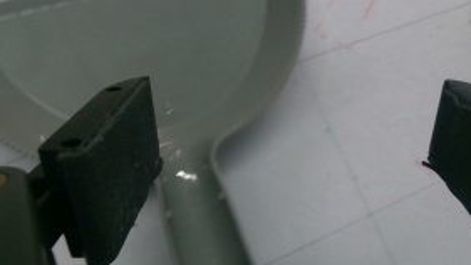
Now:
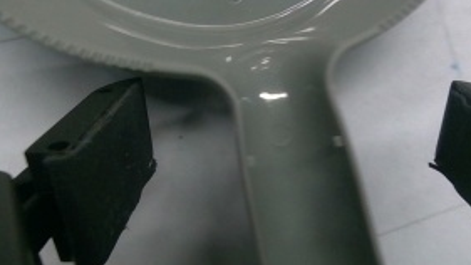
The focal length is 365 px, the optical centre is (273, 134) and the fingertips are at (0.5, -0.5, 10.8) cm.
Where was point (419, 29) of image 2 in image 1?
[299, 108]
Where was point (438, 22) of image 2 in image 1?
[312, 102]
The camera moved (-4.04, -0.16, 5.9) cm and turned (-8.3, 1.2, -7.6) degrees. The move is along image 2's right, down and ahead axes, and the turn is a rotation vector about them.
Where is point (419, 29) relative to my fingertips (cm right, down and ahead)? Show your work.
In image 1: (299, 108)
Lens distortion: small
Corrected for the turn = (299, 108) rotated by (8.3, -1.2, 7.6) degrees = (299, 57)
Parallax in x = 299 − 419 = -120 px
Pixels from centre = 299 − 273 = 26 px
Depth = (focal length × move right − pixels from centre × move ahead) ÷ parallax = (365 × (-4.04) − 26 × 5.9) ÷ (-120) = (-1474.6 − 153.4) ÷ (-120) = -1628 ÷ (-120) = 13.6 cm
Right of the camera = (x − centre x) × depth ÷ focal length = (419 − 273) × 13.6 ÷ 365 = 5.4 cm
Down from the camera = (y − centre y) × depth ÷ focal length = (29 − 134) × 13.6 ÷ 365 = -3.9 cm
From the fingertips = (right, down, depth) − fingertips = (5.4, -3.9, 13.6) − (0.5, -0.5, 10.8) = (4.9, -3.4, 2.8) cm
Would closing now pinch that exact spot? no
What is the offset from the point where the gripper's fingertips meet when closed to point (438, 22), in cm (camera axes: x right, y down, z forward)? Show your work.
In image 1: (312, 102)
Lens distortion: small
Corrected for the turn = (312, 102) rotated by (8.3, -1.2, 7.6) degrees = (313, 53)
Parallax in x = 313 − 438 = -125 px
Pixels from centre = 313 − 273 = 40 px
Depth = (focal length × move right − pixels from centre × move ahead) ÷ parallax = (365 × (-4.04) − 40 × 5.9) ÷ (-125) = (-1474.6 − 236) ÷ (-125) = -1710.6 ÷ (-125) = 13.7 cm
Right of the camera = (x − centre x) × depth ÷ focal length = (438 − 273) × 13.7 ÷ 365 = 6.2 cm
Down from the camera = (y − centre y) × depth ÷ focal length = (22 − 134) × 13.7 ÷ 365 = -4.2 cm
From the fingertips = (right, down, depth) − fingertips = (6.2, -4.2, 13.7) − (0.5, -0.5, 10.8) = (5.7, -3.7, 2.9) cm
Would closing now pinch that exact spot? no
